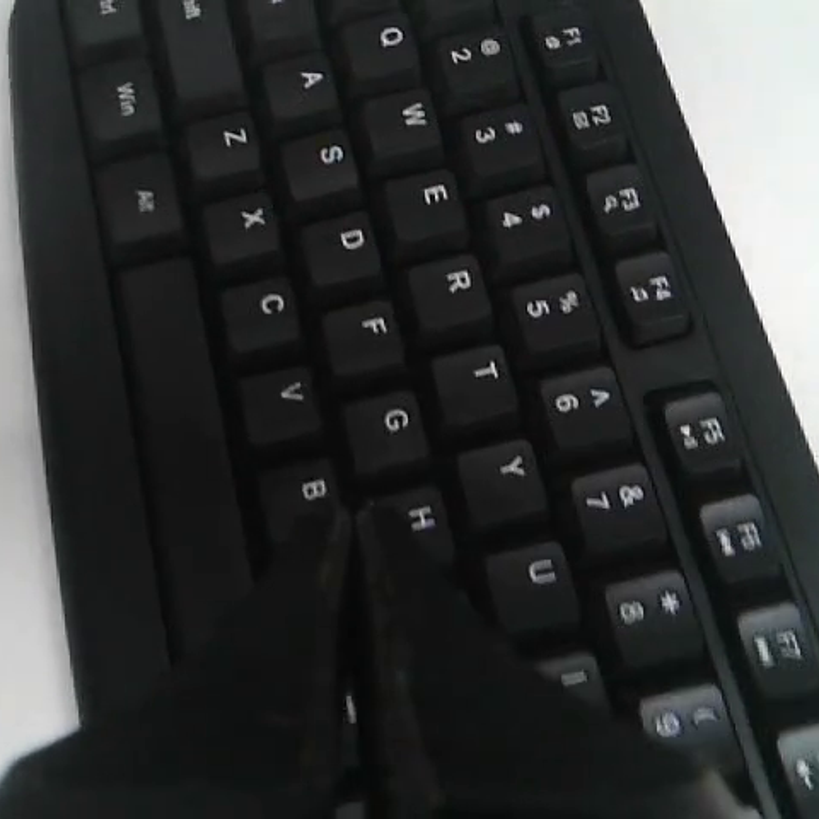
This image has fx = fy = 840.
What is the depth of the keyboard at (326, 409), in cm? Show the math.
Actual span ≈ 14.8 cm
Opposite edges: (41, 409), (792, 409)
Span in the image = 792 − 41 = 751 px
Depth = focal length × actual span ÷ span in the image = 840 × 14.8 ÷ 751 = 16.6 cm
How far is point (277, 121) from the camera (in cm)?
17.9
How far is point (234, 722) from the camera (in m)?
0.06
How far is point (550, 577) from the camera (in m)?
0.15
